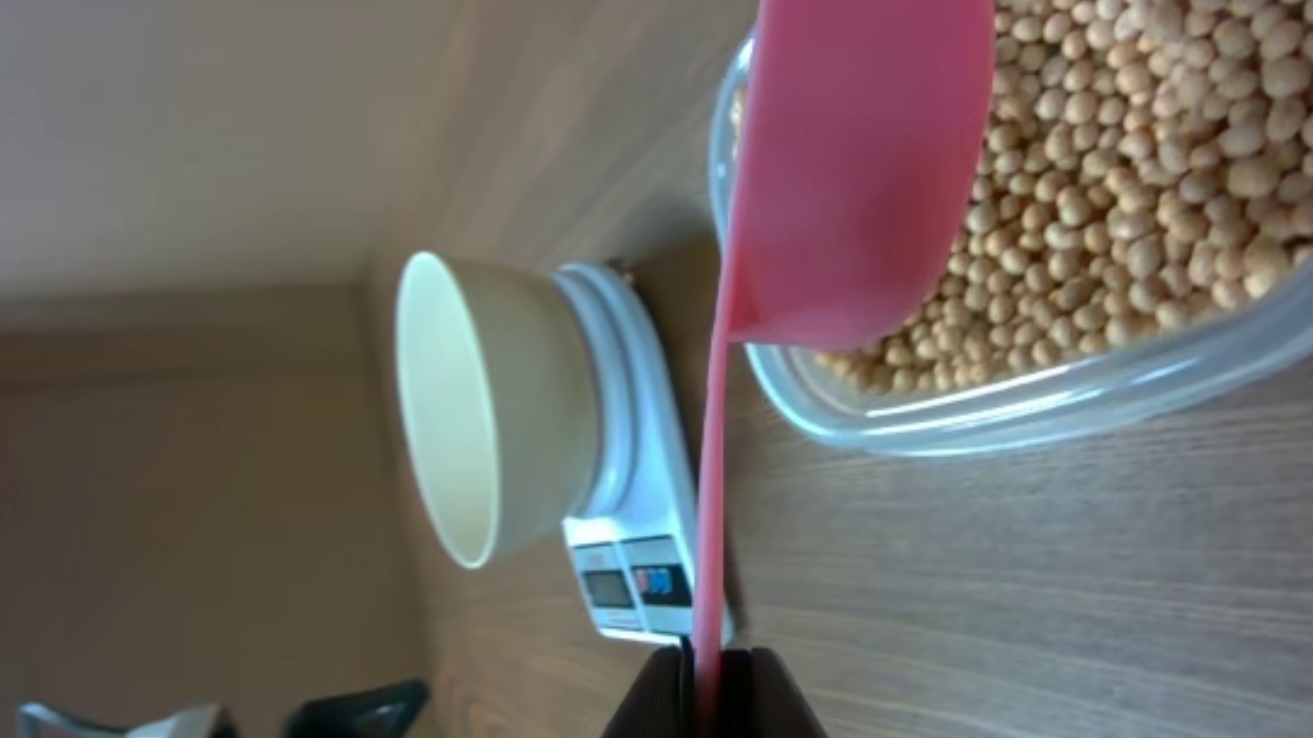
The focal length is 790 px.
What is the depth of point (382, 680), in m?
1.071
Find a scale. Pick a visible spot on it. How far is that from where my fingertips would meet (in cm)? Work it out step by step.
Where the fingertips would meet: pixel (715, 686), depth ≈ 9.5 cm
Scale: pixel (632, 530), depth ≈ 42.9 cm
Ahead = object depth - fingertip depth = 42.9 - 9.5 = 33.4 cm
Right of the fingertips ≈ -4.6 cm
Down from the fingertips ≈ 3.8 cm
Distance = √(ahead² + right² + down²) = √(33.4² + (-4.6)² + 3.8²) = 33.9 cm
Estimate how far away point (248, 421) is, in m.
1.050
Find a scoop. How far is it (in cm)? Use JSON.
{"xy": [874, 49], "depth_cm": 10.9}
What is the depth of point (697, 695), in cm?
8.1
